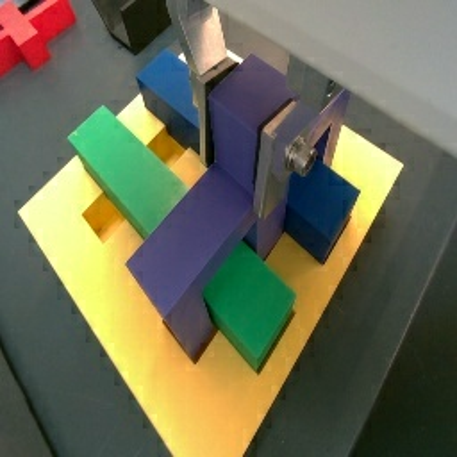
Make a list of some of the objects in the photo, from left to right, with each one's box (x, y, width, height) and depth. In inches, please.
- red plastic block: [0, 0, 75, 77]; 15.1 in
- yellow board: [20, 98, 382, 359]; 6.6 in
- green block: [68, 107, 119, 132]; 7.9 in
- blue block: [137, 50, 63, 102]; 9.6 in
- green block: [204, 243, 91, 128]; 6.5 in
- blue block: [284, 161, 75, 101]; 7.2 in

